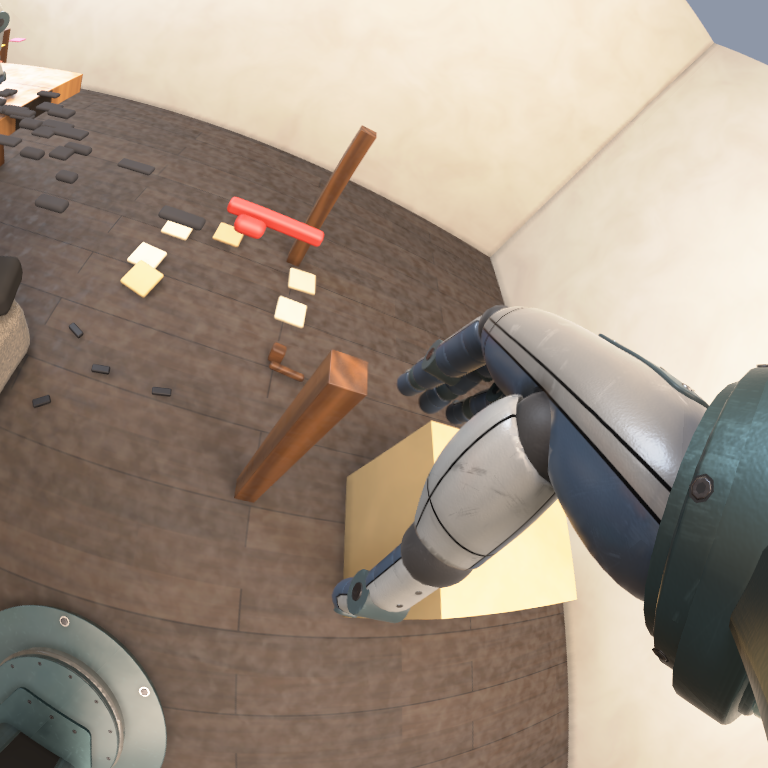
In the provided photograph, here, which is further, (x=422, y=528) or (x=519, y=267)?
(x=519, y=267)

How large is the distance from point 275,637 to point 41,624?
2.016 ft

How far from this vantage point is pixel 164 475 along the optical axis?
35.56 inches

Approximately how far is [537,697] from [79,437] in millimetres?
1862

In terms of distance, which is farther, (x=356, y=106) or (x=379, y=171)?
(x=379, y=171)

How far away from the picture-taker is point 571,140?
190.2 centimetres

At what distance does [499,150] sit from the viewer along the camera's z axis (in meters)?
2.030

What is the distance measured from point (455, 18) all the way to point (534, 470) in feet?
7.728

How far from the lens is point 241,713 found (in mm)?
672

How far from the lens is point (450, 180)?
2.238 meters

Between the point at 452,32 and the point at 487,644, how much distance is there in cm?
285.1

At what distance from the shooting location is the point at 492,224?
8.244ft

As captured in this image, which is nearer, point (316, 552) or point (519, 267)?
point (316, 552)

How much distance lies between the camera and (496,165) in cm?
212.2

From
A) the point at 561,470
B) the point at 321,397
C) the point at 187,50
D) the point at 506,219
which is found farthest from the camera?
the point at 506,219

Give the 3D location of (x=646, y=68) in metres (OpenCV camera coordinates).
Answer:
(1.602, -1.925, 1.364)

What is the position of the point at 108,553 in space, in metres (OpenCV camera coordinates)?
(-0.689, 0.424, 0.717)

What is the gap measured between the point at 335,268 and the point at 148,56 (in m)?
1.850

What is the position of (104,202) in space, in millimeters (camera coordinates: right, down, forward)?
(-1165, -757, 1170)

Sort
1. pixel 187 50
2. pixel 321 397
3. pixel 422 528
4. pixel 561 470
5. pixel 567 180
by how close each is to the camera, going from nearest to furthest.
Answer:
pixel 561 470 < pixel 422 528 < pixel 321 397 < pixel 187 50 < pixel 567 180

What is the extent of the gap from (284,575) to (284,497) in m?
0.232

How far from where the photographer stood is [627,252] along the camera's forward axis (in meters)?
1.649

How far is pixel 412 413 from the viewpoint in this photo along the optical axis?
1.510 meters
